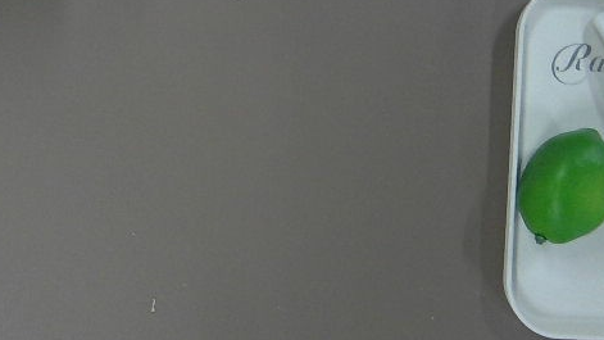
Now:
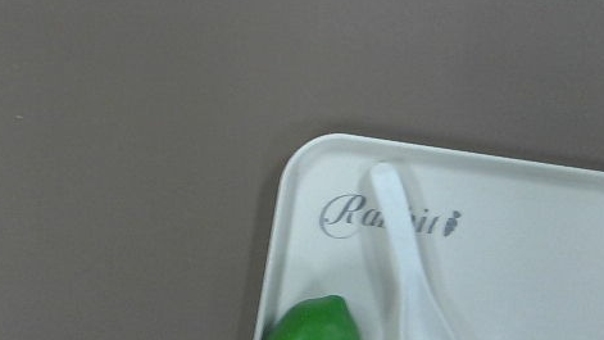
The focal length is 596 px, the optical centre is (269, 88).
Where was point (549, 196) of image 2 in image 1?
out of view
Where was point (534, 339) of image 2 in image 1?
out of view
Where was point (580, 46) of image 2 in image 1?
out of view
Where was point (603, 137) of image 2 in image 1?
out of view
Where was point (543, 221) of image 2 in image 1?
out of view
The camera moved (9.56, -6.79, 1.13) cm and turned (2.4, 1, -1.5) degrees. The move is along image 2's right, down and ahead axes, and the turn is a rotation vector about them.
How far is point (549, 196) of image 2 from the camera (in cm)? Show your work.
Same point in image 1: out of view, so can't triangulate
Depth by eye ≈ 38.7 cm
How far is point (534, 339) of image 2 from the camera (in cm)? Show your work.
Same point in image 1: out of view, so can't triangulate
Depth by eye ≈ 37.6 cm
